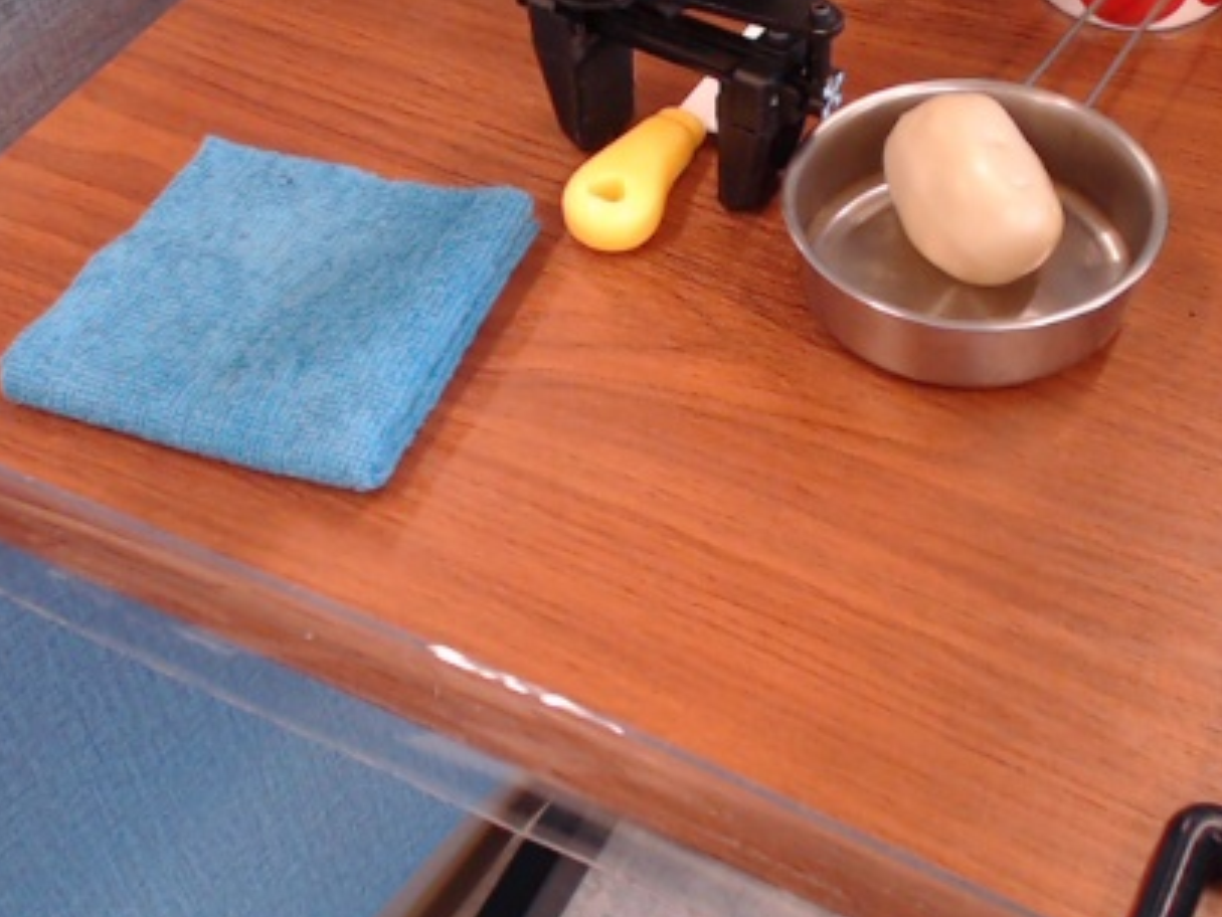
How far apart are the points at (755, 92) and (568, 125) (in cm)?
7.3
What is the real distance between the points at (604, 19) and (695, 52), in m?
0.03
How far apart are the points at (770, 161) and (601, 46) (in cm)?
6.0
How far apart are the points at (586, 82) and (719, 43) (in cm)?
4.9
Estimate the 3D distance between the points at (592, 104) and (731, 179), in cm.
5.4
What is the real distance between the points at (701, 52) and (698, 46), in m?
0.002
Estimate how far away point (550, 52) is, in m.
0.51
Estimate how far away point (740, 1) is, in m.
0.47
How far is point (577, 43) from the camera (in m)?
0.51
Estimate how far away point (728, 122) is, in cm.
48.7
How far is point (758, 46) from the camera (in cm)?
47.8
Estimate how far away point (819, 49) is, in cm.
47.2
